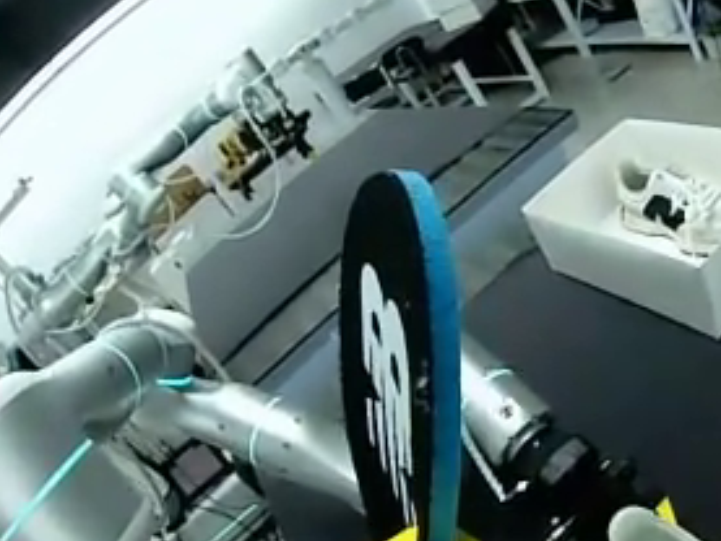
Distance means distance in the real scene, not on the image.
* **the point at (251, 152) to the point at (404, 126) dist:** 2.04 m
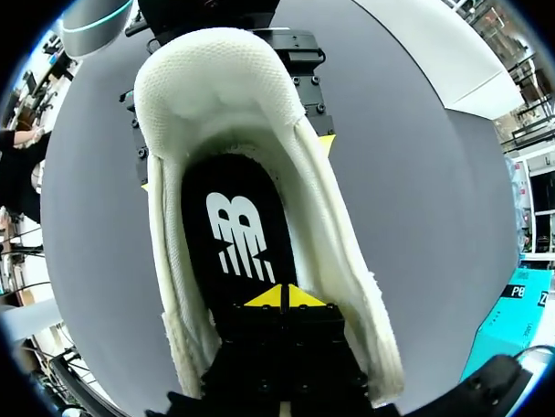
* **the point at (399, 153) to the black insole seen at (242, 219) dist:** 0.17 m
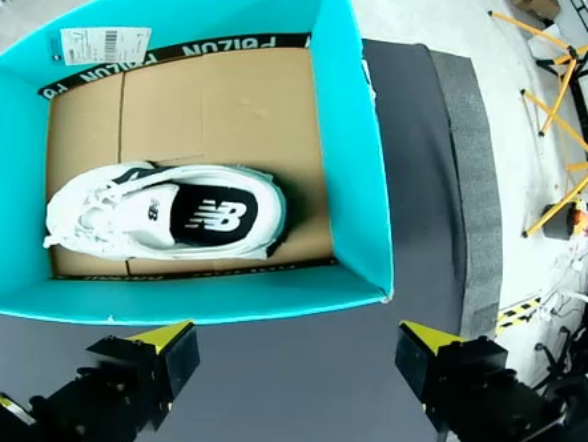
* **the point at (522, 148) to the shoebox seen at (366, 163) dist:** 1.69 m
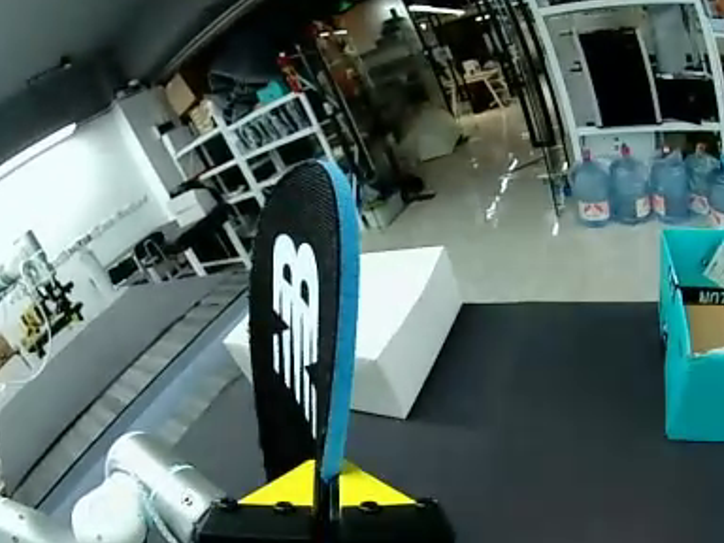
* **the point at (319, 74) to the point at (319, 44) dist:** 0.28 m
